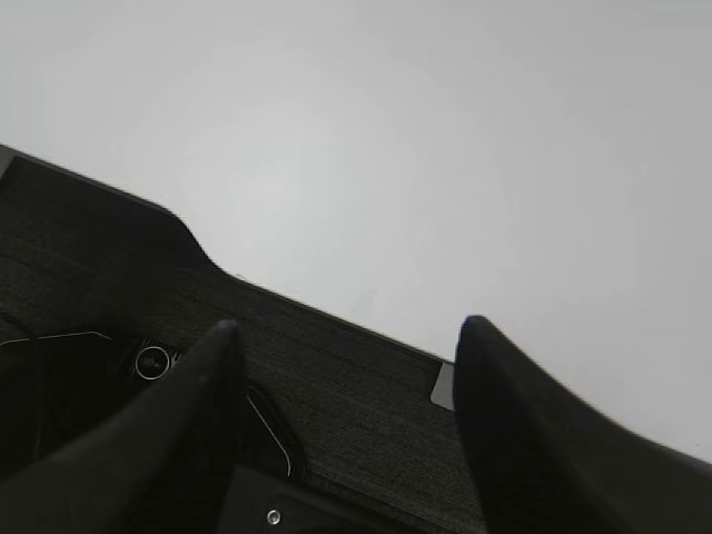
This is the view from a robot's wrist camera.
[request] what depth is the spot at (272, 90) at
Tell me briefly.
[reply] Close to 35.0 cm.
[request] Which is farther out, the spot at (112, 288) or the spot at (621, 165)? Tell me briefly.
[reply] It would be the spot at (112, 288).
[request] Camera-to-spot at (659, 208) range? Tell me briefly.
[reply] Close to 33.5 cm.
